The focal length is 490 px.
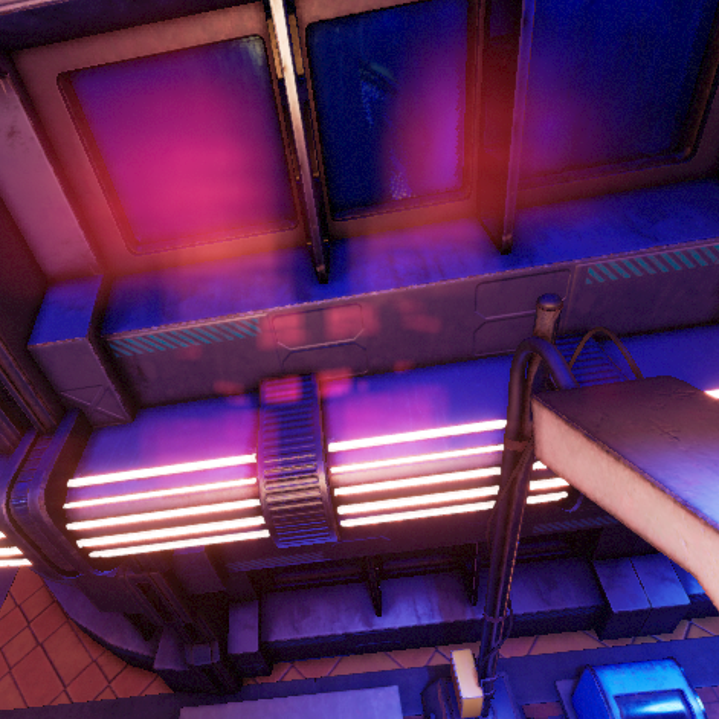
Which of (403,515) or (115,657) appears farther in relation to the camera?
(115,657)

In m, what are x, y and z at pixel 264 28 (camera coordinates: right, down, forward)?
(-0.52, -1.78, 2.59)

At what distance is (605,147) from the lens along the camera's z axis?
135 inches

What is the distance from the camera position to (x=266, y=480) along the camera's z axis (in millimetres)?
2794

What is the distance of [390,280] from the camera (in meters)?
3.12

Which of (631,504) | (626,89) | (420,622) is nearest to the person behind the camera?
(631,504)

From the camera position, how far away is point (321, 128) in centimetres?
310

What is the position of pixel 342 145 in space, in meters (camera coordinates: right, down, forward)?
(-0.12, -1.39, 3.18)

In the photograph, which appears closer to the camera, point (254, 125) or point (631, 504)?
point (631, 504)

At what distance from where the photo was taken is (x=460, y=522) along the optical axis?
186 inches

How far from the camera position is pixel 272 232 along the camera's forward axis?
10.8 feet

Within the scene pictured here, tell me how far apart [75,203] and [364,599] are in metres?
5.48

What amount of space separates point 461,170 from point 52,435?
326 cm

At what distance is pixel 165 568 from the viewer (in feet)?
13.8

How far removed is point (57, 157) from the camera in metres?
2.80

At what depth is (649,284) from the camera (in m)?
3.28

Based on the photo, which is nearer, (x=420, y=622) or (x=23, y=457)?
(x=23, y=457)

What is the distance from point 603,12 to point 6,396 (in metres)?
4.24

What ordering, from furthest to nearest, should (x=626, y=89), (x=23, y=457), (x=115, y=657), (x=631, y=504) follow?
(x=115, y=657) > (x=626, y=89) > (x=23, y=457) > (x=631, y=504)

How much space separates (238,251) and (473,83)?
179 cm

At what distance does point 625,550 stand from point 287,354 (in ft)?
16.9

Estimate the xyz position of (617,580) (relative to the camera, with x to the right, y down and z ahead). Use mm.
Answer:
(3003, 2618, 6105)

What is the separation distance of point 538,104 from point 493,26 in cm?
67
